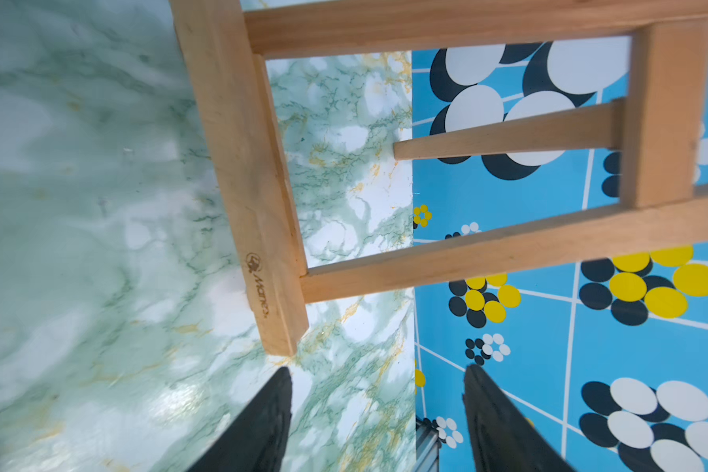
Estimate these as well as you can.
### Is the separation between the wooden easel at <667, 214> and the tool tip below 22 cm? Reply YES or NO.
YES

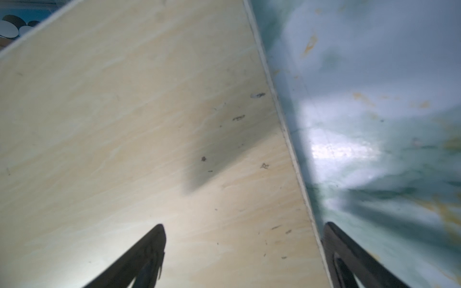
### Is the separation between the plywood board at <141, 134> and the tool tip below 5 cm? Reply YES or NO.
NO

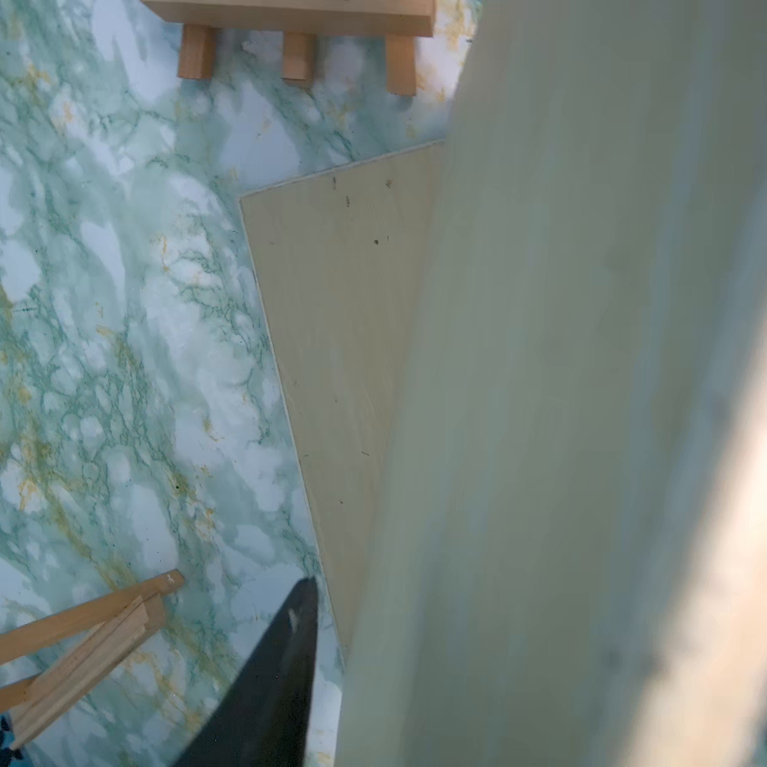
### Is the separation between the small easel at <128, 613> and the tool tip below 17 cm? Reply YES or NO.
NO

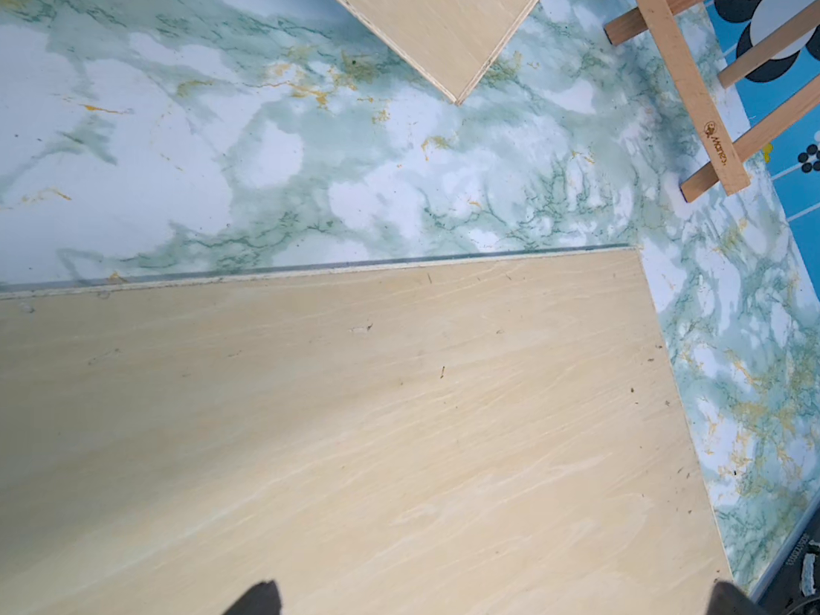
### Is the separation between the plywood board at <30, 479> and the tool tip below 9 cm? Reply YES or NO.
NO

